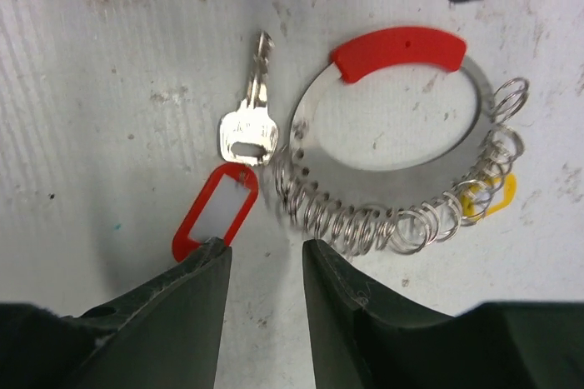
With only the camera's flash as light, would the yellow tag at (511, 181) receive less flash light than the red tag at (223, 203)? yes
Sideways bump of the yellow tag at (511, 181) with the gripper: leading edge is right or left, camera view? right
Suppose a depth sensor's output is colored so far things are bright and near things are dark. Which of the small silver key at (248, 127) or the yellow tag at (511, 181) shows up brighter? the yellow tag
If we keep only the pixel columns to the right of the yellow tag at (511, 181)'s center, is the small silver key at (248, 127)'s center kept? no
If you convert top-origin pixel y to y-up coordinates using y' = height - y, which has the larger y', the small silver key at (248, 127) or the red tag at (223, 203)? the small silver key
